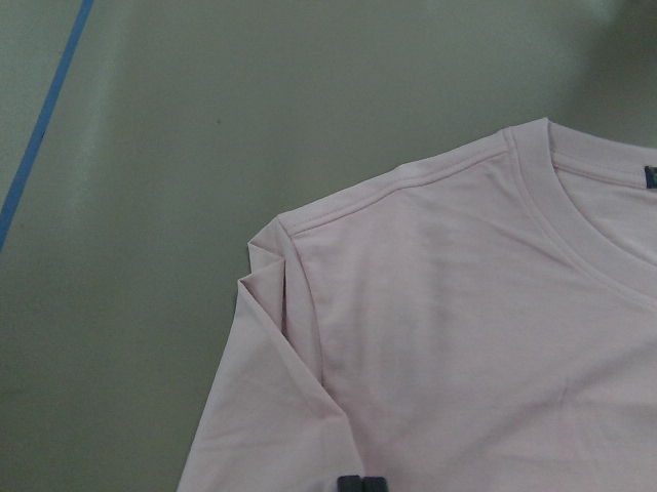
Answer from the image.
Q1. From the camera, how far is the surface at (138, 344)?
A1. 24.8 centimetres from the camera.

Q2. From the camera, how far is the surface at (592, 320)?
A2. 22.0 centimetres from the camera.

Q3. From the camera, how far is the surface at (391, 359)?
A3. 22.7 centimetres from the camera.

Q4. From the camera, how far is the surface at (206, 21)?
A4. 32.0 centimetres from the camera.

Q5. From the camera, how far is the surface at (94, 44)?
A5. 32.7 centimetres from the camera.

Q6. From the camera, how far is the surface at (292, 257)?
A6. 24.9 centimetres from the camera.

